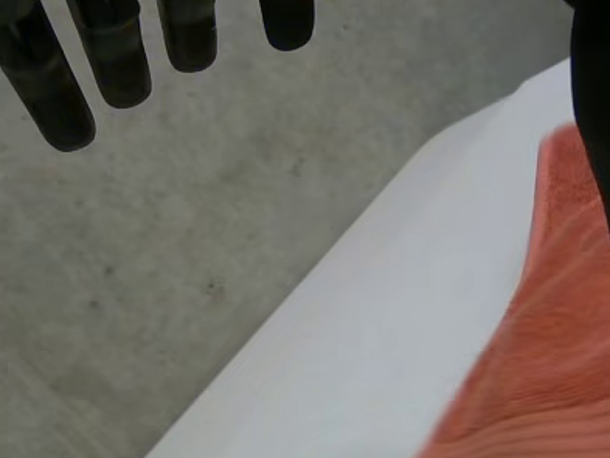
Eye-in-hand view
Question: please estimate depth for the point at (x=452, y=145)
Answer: ~81.8 centimeters

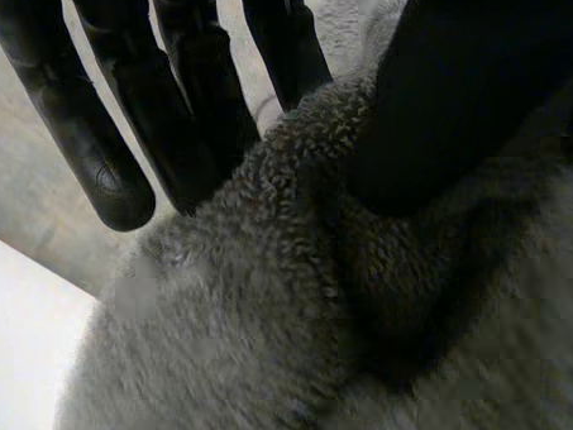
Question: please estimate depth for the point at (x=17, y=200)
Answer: ~44.5 centimeters

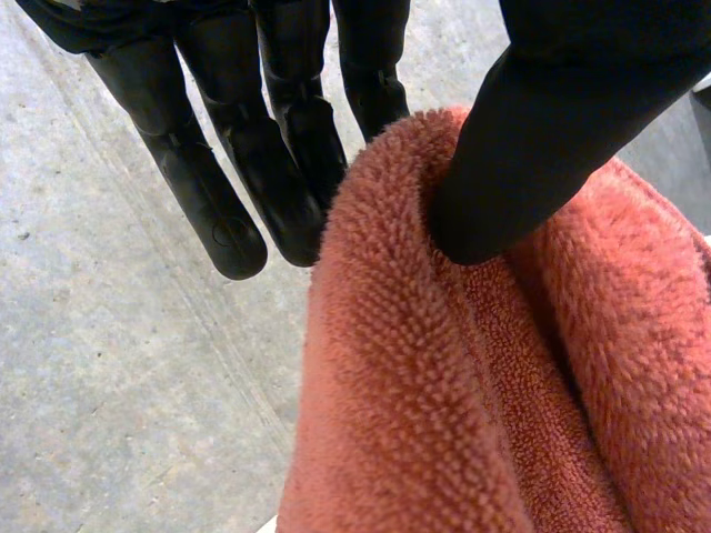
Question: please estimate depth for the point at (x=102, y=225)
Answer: ~57.4 centimeters

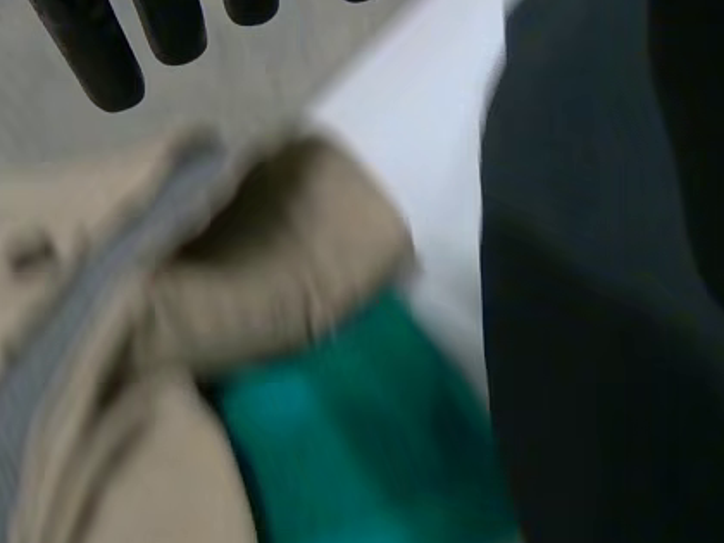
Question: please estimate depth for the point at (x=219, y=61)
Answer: ~61.1 centimeters

